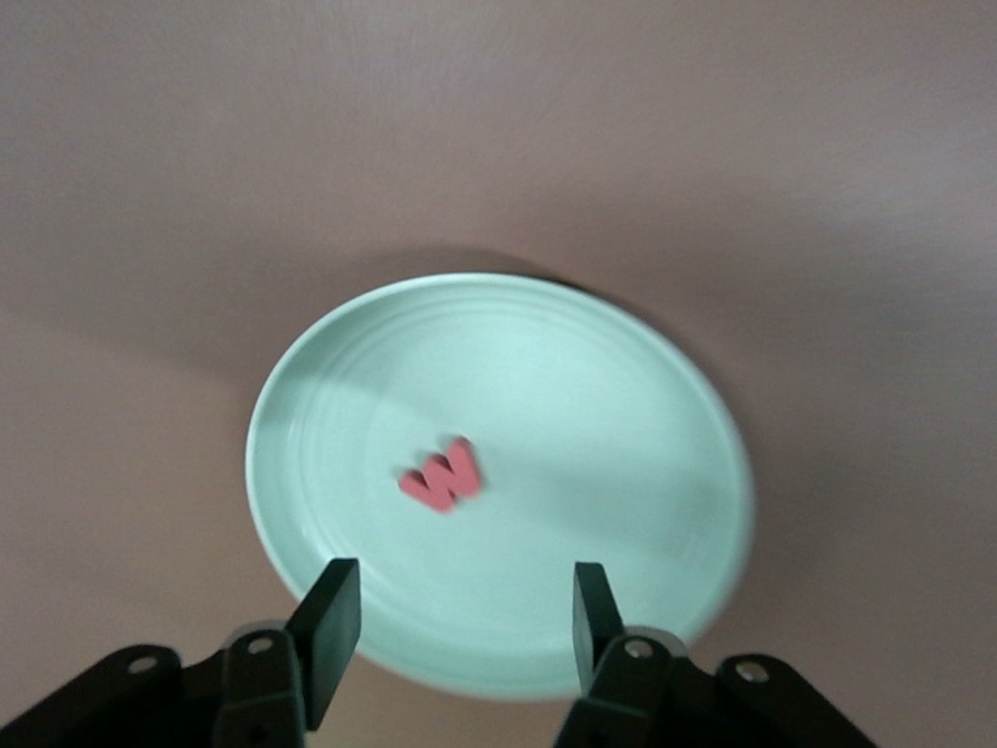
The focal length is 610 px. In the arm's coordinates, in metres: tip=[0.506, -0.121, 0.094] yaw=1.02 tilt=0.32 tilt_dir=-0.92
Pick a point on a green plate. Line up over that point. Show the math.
Green plate: at (611, 458)
Going straight down, the gripper lands at: (504, 446)
Error right in the image ≈ 0.043 m
Error up in the image ≈ -0.003 m
Image right, in the arm's axes = (cos(yaw), sin(yaw)) = (cos(1.02), sin(1.02)) = (0.523, 0.852)
Image up, in the arm's axes = (-sin(yaw), cos(yaw)) = (-0.852, 0.523)
Move = error right · image right + error up · image up = 0.043 · (0.523, 0.852) + (-0.003) · (-0.852, 0.523) = (0.025, 0.035) m
Target = tip + move = (0.506, -0.121) + (0.025, 0.035) = (0.531, -0.086) m
Length of the move = √(0.025² + 0.035²) = 0.043 m
Lined up already (within 0.02 m)? 0.043 ≥ 0.02, so no
